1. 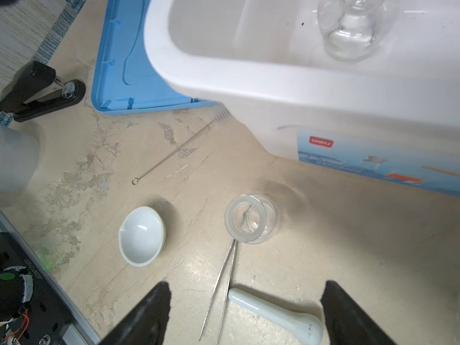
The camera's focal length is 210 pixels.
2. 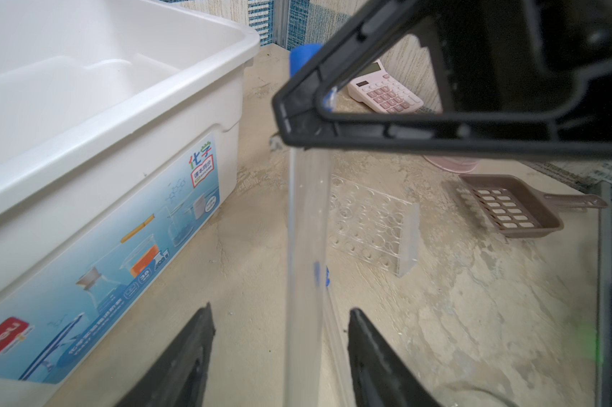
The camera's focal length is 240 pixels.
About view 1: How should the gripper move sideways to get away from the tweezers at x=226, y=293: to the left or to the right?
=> right
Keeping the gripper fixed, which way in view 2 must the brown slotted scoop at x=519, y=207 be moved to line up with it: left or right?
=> left
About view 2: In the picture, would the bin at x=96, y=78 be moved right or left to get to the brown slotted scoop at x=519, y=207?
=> right
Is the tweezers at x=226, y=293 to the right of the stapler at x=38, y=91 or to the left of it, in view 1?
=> right
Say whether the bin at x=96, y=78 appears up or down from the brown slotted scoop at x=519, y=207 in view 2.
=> up
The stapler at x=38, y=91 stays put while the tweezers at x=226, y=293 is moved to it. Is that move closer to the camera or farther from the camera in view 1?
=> farther
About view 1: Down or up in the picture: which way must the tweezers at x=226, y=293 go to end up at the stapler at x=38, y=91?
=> up
